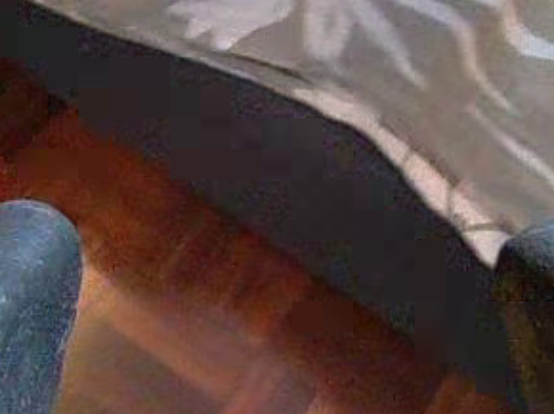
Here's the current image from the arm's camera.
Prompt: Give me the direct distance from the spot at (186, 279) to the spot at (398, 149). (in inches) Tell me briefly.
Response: 11.4 inches

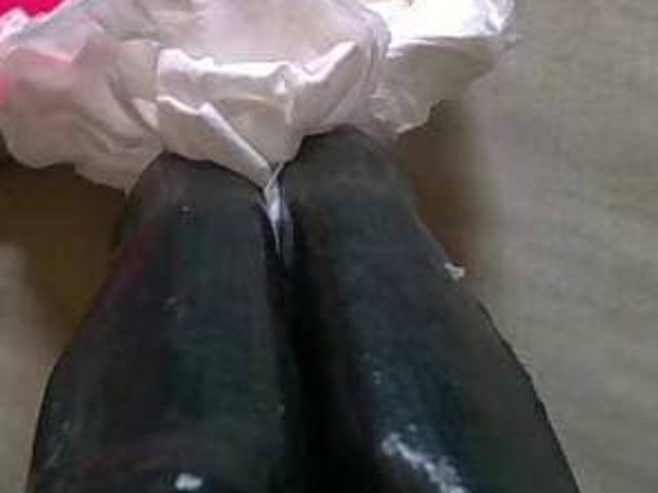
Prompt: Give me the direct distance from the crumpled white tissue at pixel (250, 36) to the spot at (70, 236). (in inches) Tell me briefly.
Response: 1.5 inches

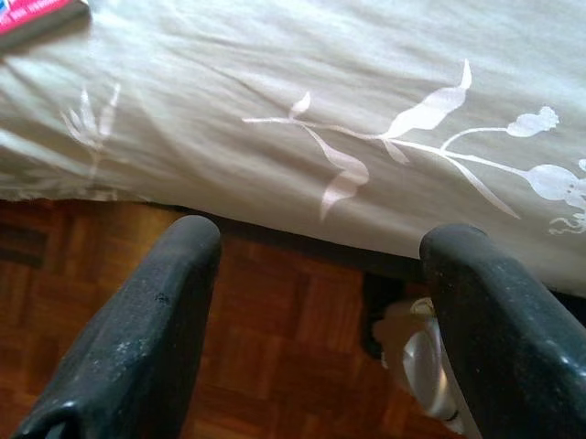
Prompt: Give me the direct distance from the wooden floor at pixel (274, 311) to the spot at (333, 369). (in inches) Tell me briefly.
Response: 6.3 inches

